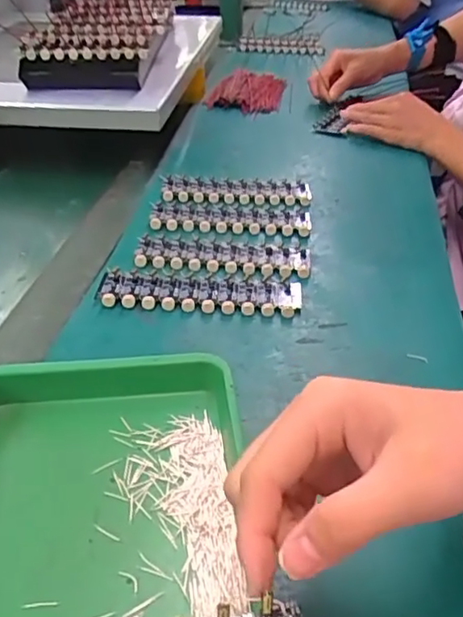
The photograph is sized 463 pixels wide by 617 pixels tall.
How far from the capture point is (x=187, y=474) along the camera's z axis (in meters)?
0.334

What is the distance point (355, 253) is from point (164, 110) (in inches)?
10.96

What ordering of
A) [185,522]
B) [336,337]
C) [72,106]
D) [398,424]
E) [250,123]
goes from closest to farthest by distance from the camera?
1. [398,424]
2. [185,522]
3. [336,337]
4. [72,106]
5. [250,123]

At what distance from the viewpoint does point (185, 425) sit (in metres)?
0.363

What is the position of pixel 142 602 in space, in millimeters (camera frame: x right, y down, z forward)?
(-42, 139, 275)

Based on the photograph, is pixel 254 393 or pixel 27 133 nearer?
pixel 254 393

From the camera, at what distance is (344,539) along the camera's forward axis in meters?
0.193

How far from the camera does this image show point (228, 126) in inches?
30.58

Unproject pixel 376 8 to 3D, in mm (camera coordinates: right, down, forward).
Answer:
(350, -724, 1431)

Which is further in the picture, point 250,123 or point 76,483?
point 250,123

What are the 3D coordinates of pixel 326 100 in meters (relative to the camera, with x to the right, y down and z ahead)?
(0.135, -0.295, 0.840)

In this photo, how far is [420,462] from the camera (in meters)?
0.195

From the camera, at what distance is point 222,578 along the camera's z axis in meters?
0.281

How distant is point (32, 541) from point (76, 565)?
0.087 feet

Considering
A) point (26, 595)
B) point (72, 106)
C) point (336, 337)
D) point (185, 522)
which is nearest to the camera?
point (26, 595)

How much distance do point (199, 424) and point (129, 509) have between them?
0.070 metres

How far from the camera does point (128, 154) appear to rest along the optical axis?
0.701m

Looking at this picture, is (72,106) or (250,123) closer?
(72,106)

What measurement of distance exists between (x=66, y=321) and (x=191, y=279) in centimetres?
10.7

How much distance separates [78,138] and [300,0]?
1101mm

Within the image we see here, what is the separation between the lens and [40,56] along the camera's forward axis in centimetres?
69.4

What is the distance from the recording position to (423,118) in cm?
71.2

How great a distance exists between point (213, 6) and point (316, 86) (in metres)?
0.885
